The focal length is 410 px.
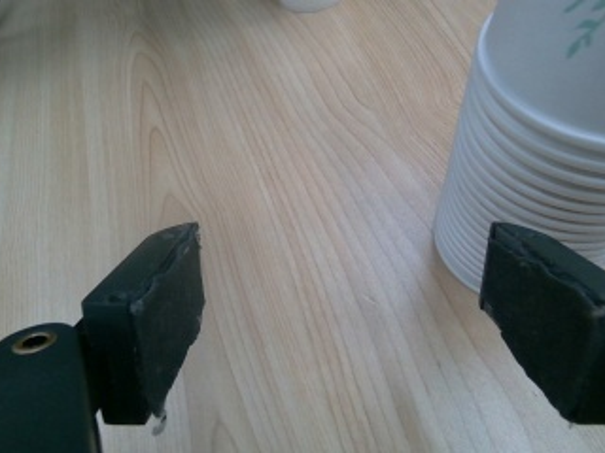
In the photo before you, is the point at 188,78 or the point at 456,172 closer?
the point at 456,172

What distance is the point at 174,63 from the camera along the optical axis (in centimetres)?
30.1

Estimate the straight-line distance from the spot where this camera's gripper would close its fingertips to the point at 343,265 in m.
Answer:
0.088

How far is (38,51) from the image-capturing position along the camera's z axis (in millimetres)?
337

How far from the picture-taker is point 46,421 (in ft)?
0.167

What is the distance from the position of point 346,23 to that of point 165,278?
0.274 m

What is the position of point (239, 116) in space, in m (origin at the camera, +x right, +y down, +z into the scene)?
(-0.040, -0.071, 0.262)

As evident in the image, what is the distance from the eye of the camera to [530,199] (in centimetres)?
11.8

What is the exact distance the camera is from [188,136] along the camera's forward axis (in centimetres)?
26.0

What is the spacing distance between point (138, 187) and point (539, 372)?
22.5 centimetres

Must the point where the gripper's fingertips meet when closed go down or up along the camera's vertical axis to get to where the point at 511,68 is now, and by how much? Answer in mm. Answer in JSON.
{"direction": "up", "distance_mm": 45}

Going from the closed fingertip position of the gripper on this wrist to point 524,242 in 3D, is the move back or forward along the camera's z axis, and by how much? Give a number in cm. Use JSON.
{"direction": "back", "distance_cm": 2.8}

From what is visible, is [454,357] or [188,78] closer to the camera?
[454,357]

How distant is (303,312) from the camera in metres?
0.189

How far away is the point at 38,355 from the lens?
0.063 metres

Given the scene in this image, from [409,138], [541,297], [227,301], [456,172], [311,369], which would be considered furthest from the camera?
[409,138]

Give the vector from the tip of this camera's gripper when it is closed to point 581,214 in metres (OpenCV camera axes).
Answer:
(0.069, -0.010, 0.003)

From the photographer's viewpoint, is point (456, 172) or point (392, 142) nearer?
point (456, 172)

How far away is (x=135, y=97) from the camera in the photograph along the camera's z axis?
0.947ft

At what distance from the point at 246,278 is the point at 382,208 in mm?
78

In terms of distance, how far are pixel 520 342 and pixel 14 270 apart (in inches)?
9.82

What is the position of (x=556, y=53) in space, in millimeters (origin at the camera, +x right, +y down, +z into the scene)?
(55, -37, 87)

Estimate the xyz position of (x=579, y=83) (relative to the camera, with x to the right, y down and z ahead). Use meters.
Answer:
(0.060, -0.031, 0.087)

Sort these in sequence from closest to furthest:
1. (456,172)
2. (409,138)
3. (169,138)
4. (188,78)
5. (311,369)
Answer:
(456,172)
(311,369)
(409,138)
(169,138)
(188,78)

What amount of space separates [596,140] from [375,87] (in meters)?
0.178

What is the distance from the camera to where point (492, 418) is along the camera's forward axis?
0.511ft

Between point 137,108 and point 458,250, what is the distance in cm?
22.9
